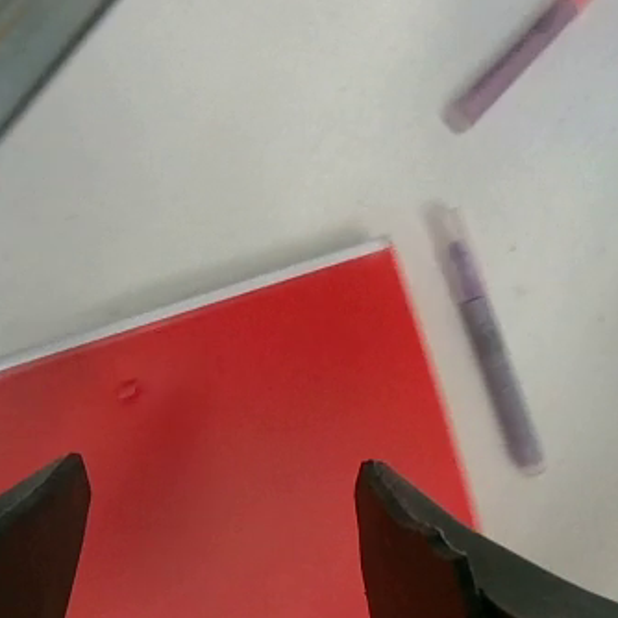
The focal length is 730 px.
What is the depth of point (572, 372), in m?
0.33
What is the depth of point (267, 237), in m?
0.29
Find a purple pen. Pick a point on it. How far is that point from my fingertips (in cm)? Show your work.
Where the fingertips would meet: at (219, 476), depth ≈ 14.9 cm
Purple pen: at (519, 432), depth ≈ 31.4 cm
Ahead = object depth − fingertip depth = 31.4 − 14.9 = 16.5 cm
Right of the fingertips ≈ 12.3 cm
Down from the fingertips ≈ -0.1 cm
Total distance = √(ahead² + right² + down²) = √(16.5² + 12.3² + (-0.1)²) = 20.6 cm
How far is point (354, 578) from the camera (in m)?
0.29
